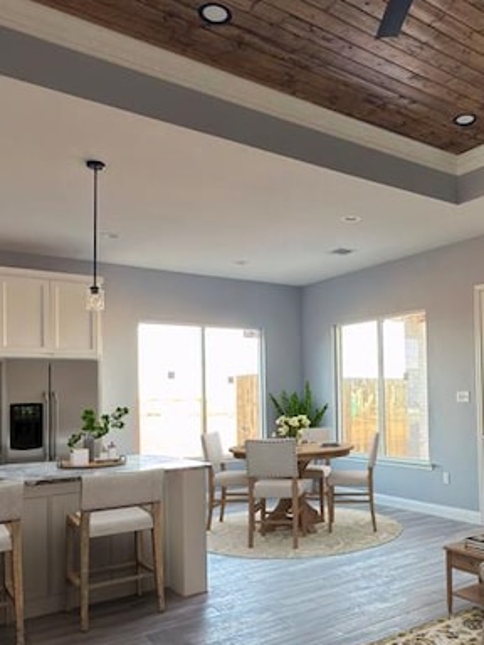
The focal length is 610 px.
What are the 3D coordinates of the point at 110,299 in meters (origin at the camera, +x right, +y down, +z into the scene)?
(-1.41, -0.20, 7.25)

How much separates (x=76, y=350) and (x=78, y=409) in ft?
1.88

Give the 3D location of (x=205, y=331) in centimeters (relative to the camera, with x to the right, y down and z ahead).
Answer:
(-39, 17, 792)

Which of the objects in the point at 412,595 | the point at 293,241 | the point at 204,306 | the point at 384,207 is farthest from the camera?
the point at 204,306

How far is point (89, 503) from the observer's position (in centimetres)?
389

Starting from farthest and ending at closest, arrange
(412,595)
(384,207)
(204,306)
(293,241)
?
(204,306), (293,241), (384,207), (412,595)

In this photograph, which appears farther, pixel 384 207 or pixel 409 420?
pixel 409 420

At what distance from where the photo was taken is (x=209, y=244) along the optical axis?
20.8 feet

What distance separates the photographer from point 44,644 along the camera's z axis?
3463 millimetres

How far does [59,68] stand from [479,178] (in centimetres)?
313

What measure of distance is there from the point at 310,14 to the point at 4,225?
141 inches

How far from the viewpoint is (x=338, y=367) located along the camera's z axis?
790 cm

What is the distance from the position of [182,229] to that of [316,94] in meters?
2.14

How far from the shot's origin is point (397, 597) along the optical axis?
376 centimetres

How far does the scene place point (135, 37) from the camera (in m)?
3.49

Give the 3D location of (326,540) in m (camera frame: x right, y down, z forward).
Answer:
(0.80, 2.02, 5.39)

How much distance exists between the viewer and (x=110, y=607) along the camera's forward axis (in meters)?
4.01

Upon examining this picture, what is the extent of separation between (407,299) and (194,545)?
386cm

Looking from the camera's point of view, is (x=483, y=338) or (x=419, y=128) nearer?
(x=419, y=128)

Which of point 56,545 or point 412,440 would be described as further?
point 412,440

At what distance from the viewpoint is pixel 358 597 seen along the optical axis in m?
3.83

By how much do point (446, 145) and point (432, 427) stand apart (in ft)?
10.0

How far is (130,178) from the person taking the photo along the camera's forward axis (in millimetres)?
4533
